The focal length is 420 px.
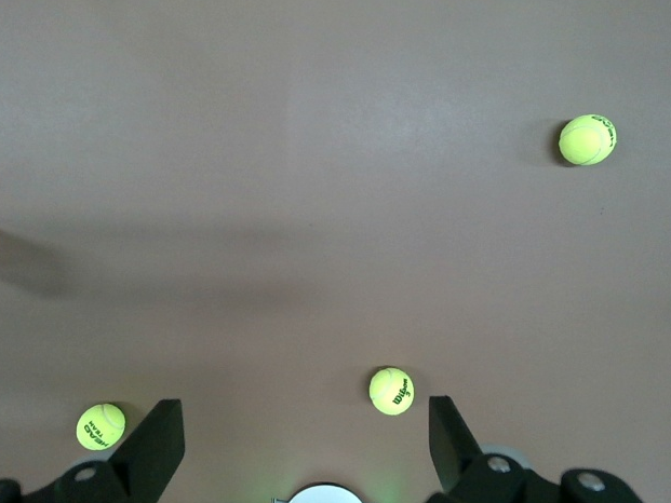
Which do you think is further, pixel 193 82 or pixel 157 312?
pixel 157 312

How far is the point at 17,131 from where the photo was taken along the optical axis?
0.598 meters

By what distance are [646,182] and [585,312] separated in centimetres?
21.0

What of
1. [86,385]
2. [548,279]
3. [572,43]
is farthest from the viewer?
[86,385]

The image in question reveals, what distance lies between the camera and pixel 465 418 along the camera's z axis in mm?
688

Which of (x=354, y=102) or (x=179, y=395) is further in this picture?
(x=179, y=395)

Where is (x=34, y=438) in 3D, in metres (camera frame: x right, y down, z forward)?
(-0.511, 0.318, 0.701)

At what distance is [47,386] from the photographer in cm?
68.1

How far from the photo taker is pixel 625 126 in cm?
58.9

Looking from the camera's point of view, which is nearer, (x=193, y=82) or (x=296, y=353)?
(x=193, y=82)

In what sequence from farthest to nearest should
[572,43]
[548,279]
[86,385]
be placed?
1. [86,385]
2. [548,279]
3. [572,43]

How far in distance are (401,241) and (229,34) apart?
37.8 centimetres

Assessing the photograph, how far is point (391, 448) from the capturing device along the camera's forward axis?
2.299 feet

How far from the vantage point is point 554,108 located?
58.6 centimetres

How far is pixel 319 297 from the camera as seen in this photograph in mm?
647

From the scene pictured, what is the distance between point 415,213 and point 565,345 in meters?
0.325

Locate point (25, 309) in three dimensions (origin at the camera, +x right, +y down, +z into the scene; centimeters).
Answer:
(-49.1, 9.2, 65.4)

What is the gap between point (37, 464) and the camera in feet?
2.332

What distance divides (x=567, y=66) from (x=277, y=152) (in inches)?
16.62

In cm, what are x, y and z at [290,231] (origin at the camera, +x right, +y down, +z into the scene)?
(-6.8, -3.0, 62.7)

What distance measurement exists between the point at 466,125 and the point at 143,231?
500 mm

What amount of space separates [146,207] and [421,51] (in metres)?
0.455

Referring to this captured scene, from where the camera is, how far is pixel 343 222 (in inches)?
24.54
